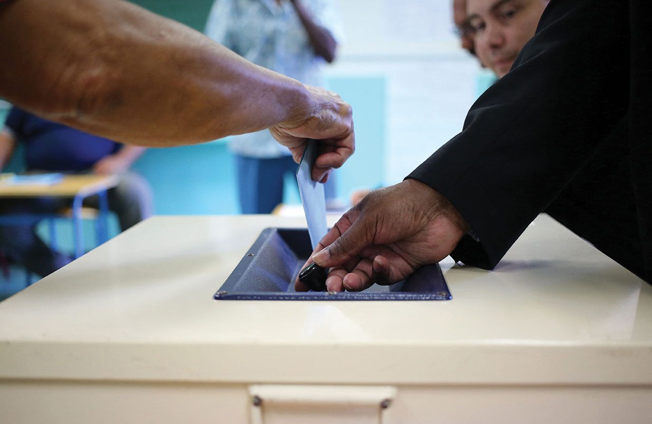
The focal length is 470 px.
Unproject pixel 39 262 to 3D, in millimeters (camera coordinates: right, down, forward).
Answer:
(-1546, 271, 2527)

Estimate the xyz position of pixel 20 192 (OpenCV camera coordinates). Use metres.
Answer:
(-1.34, -0.09, 2.05)

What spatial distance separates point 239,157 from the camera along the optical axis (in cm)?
226

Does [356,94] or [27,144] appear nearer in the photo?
[27,144]

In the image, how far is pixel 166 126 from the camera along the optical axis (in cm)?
48

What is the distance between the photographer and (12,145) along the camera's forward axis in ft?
9.18

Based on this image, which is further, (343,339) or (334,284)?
(334,284)

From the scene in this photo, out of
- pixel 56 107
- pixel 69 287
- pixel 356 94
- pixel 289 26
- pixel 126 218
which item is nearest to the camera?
pixel 56 107

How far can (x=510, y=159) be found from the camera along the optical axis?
600 mm

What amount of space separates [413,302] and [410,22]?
119 inches

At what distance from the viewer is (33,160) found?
277 cm

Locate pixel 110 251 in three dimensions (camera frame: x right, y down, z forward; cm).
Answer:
(-35, 6, 76)

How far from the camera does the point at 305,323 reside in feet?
1.58

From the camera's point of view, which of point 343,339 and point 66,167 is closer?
point 343,339

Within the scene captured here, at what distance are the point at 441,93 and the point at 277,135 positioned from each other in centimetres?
278

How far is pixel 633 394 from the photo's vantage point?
45 centimetres

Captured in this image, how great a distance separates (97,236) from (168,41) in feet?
9.24

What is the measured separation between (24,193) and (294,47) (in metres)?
1.36

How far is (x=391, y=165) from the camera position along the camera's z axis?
3.43m

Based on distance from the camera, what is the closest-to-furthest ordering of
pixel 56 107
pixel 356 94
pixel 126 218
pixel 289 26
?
1. pixel 56 107
2. pixel 289 26
3. pixel 126 218
4. pixel 356 94

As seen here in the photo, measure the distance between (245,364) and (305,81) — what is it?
187 cm

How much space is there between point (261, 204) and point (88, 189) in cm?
79

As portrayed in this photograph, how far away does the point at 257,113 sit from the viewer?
550mm
